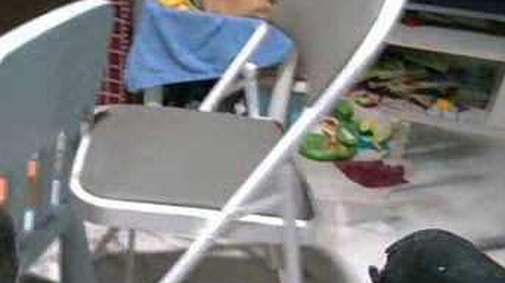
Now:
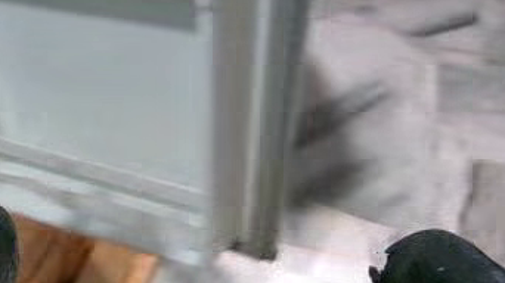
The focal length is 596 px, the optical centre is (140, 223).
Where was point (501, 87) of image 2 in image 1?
out of view
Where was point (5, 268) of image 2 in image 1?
on the gripper
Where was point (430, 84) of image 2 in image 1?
out of view
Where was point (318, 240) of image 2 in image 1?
out of view
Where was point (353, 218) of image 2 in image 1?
out of view
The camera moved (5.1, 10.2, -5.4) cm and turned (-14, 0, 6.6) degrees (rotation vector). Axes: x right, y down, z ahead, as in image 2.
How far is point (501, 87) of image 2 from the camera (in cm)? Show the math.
Match in image 1: out of view, so can't triangulate
Estimated depth ≈ 129.1 cm
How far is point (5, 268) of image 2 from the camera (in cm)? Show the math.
Match in image 1: it moves with the camera, so can't triangulate
Estimated depth ≈ 10.1 cm
